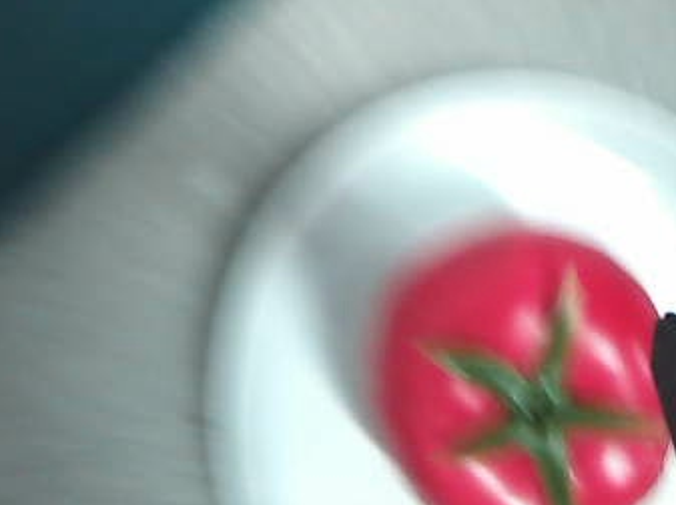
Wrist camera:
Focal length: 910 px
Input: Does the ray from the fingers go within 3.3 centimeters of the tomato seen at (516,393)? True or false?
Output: False
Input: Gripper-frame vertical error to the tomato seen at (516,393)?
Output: 5.7 centimeters down
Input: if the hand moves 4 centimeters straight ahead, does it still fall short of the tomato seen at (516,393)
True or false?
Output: True
